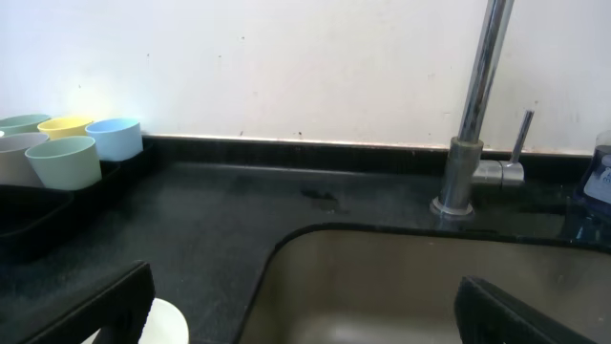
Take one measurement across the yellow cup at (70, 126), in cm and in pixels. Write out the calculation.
Real size ≈ 7.5 cm
Edges: (40, 130), (88, 124)
Apparent size = √((88 - 40)² + (130 - 124)²) = 48 px
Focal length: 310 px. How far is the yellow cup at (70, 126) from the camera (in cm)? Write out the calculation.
Depth = focal length · real size / apparent size = 310 · 7.5 / 48 = 48.4 cm
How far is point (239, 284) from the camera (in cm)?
31.4
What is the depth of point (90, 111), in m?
0.563
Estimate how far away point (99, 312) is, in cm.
7.3
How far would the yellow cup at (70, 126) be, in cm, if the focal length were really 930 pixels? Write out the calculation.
Depth = focal length · real size / apparent size = 930 · 7.5 / 48 = 145.3 cm
